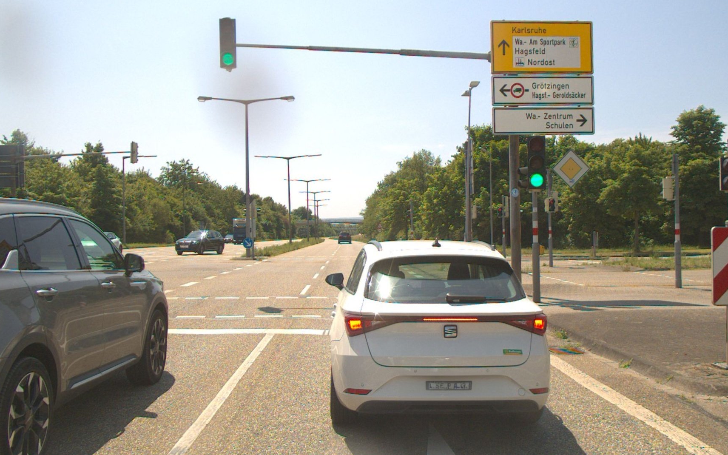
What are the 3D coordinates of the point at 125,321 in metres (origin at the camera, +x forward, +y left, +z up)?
(5.96, 2.07, -0.77)

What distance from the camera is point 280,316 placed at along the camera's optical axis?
12.6m

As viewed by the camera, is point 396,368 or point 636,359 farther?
point 636,359

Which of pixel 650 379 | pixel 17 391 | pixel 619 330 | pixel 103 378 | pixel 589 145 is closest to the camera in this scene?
pixel 17 391

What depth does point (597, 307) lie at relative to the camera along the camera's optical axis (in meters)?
13.6

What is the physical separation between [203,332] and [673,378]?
6.77 meters

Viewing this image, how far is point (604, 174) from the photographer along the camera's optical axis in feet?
186

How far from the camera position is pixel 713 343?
27.8 feet

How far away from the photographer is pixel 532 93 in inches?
668

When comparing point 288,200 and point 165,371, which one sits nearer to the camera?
point 165,371

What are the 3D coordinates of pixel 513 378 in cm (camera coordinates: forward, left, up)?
(472, -104, -100)

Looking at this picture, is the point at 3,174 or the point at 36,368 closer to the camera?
the point at 36,368

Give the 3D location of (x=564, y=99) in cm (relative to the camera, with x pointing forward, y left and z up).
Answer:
(1703, -499, 302)

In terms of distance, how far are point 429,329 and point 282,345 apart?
4.87 m

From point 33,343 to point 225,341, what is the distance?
18.1 ft

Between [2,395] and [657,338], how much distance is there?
769 centimetres

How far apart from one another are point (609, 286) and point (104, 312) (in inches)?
633

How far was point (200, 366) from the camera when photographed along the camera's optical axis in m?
7.88

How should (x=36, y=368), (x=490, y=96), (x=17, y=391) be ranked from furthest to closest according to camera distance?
1. (x=490, y=96)
2. (x=36, y=368)
3. (x=17, y=391)

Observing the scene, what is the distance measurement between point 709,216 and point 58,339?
57.7 metres

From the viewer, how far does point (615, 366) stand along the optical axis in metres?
7.78

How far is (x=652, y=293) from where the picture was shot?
54.5ft

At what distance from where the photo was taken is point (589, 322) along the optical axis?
10.8 meters
